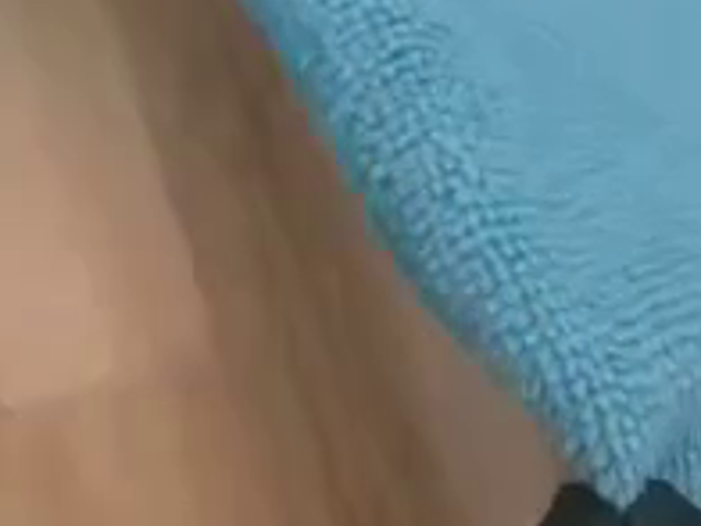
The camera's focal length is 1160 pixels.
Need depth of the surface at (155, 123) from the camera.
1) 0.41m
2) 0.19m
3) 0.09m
2
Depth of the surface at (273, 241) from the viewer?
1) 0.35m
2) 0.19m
2
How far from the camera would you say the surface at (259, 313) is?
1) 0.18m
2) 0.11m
1
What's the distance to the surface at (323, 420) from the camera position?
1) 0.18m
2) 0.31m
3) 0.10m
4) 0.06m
1
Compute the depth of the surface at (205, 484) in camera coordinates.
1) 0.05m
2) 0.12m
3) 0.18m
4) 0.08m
3
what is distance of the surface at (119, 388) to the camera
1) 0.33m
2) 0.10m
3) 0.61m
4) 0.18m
4
